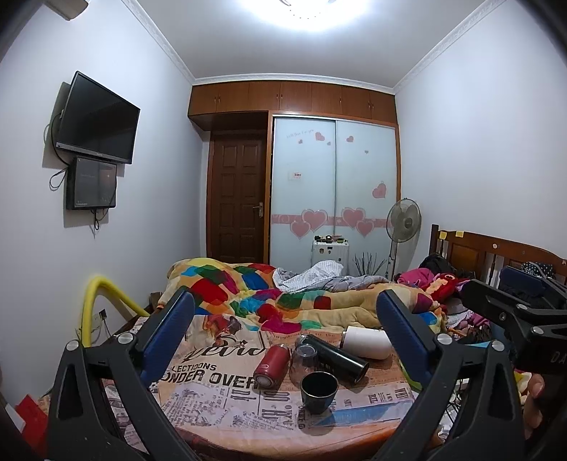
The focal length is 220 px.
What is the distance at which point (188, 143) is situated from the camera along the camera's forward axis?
2.392 metres

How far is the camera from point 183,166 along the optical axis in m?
2.348

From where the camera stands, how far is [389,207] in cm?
235.9

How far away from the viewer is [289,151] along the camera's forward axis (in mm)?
2333

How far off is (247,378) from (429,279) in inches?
54.68

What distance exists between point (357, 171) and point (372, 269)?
3.713 feet

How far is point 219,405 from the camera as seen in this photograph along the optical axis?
1.150 ft

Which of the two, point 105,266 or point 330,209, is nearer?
point 105,266

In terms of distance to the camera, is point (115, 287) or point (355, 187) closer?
point (115, 287)

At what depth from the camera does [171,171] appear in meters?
2.072

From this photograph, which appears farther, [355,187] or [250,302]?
[355,187]

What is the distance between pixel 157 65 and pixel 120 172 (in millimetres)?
1079

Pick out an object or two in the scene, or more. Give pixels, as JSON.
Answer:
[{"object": "table", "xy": [357, 434]}]

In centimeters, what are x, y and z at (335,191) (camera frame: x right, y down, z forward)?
(57.1, -42.3, 236.5)

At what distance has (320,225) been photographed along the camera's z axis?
2.409 metres

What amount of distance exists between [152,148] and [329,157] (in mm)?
1825

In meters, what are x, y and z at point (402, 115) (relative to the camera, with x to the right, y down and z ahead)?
(1.402, -1.363, 2.089)

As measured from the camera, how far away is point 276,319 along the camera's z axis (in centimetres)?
85.3
